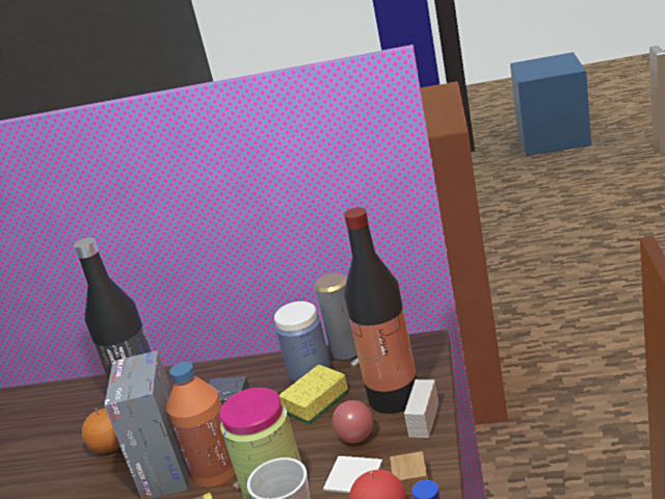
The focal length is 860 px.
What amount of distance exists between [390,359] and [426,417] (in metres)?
0.092

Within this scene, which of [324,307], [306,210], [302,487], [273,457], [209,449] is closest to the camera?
[302,487]

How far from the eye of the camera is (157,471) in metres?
1.142

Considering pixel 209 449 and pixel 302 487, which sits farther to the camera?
pixel 209 449

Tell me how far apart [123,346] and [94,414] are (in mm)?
111

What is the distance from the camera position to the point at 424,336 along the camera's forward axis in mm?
1375

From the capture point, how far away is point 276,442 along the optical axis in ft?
3.403

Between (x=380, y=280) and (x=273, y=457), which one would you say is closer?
(x=273, y=457)

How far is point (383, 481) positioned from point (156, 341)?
82.6 cm

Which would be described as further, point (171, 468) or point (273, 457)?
point (171, 468)

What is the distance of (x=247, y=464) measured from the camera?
1042 millimetres

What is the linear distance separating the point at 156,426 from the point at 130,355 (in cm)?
18.1

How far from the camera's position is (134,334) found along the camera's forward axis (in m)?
1.259

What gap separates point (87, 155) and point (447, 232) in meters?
1.058

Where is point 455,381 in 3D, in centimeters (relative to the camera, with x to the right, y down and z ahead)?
(24.5, 26.2, 171.3)

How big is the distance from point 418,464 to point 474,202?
4.113 feet

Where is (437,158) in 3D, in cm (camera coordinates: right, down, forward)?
(26.9, -23.2, 218.9)

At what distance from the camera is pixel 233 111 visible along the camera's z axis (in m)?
1.484

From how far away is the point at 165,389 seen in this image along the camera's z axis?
3.850ft

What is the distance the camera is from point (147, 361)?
116.1 cm

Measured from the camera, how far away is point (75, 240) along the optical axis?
5.331ft

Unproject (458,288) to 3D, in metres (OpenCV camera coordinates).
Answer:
(0.347, 0.107, 2.361)

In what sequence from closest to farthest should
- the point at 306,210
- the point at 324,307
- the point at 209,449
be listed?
1. the point at 209,449
2. the point at 324,307
3. the point at 306,210
